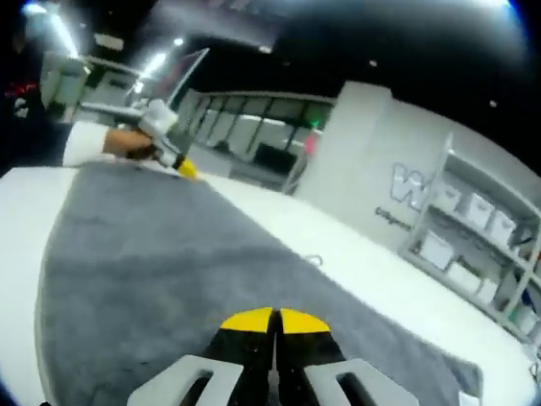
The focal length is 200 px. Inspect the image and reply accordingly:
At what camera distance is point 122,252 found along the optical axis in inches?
5.80

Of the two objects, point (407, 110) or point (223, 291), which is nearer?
point (223, 291)

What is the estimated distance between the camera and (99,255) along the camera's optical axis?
0.126 meters

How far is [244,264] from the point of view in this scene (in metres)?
0.229

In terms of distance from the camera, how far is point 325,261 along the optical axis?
36.3cm

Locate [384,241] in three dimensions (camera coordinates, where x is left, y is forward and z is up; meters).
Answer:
(-1.449, 2.276, -0.469)

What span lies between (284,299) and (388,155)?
2.747 meters

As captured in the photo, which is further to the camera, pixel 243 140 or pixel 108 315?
pixel 243 140

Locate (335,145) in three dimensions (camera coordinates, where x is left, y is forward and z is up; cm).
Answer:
(-88.2, 262.0, 79.5)

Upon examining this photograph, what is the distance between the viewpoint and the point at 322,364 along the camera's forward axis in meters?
0.058

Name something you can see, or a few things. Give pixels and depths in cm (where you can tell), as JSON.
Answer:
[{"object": "small label", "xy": [468, 403]}, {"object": "towel", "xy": [170, 254], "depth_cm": 18.4}]

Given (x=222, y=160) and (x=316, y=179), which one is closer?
(x=222, y=160)

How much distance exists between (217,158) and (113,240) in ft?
7.355

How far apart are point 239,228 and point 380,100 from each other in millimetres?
2908

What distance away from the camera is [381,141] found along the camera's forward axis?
2.397m

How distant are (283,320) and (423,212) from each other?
201.3cm

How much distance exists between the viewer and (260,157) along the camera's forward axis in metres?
3.853

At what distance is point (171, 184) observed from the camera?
1.297ft
